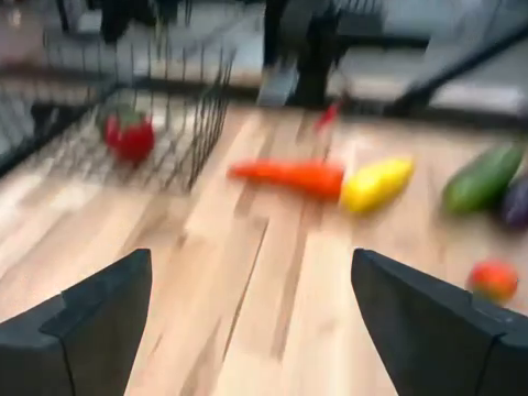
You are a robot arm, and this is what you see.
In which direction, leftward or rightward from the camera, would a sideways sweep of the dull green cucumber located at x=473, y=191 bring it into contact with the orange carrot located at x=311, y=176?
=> leftward
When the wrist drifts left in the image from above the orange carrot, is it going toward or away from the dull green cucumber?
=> away from
